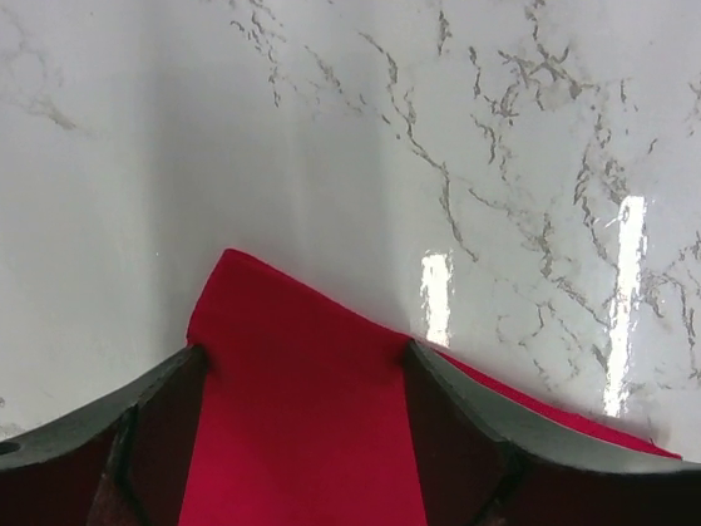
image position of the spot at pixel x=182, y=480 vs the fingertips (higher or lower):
lower
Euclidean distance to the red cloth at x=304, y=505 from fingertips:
2 in
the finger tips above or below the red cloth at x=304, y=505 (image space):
above
